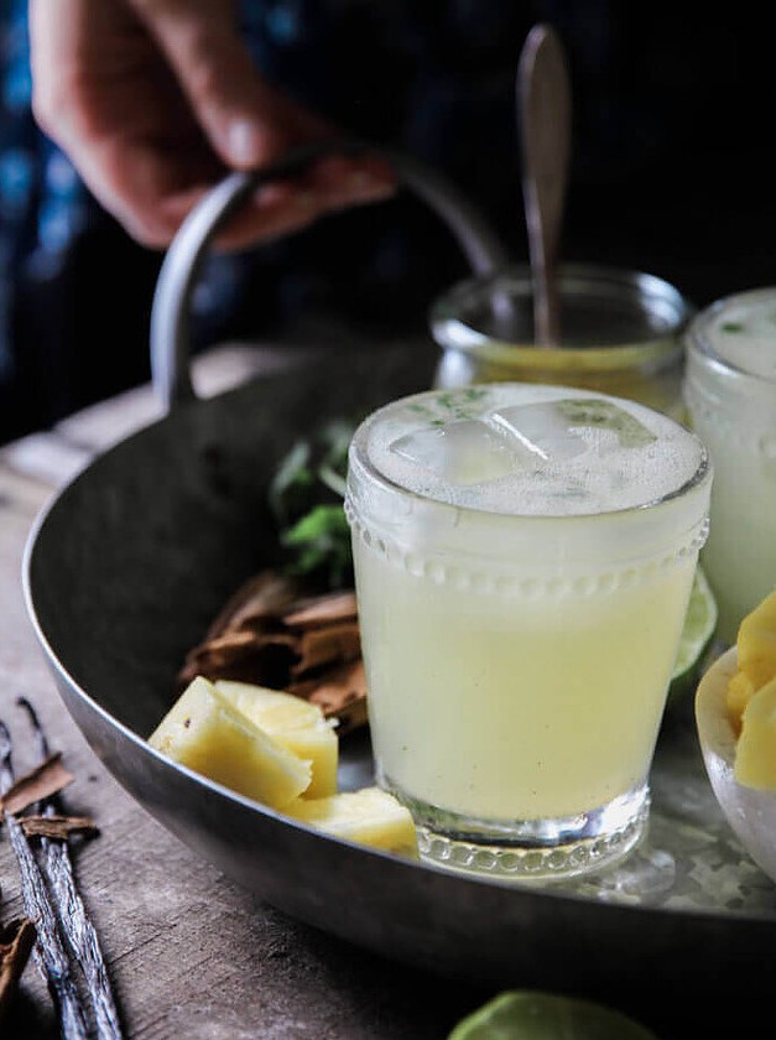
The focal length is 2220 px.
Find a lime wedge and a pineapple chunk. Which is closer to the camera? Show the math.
Lime wedge: at (693, 635), depth ≈ 57.0 cm
Pineapple chunk: at (229, 747), depth ≈ 50.4 cm
Depths: 50.4 < 57.0
Closer to the camera: pineapple chunk
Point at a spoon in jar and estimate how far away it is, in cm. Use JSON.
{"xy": [545, 166], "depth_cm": 64.9}
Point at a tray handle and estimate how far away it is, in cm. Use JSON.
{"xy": [233, 197], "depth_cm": 65.7}
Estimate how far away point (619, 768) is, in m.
0.520
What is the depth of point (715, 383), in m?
0.566
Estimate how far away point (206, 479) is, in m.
0.652
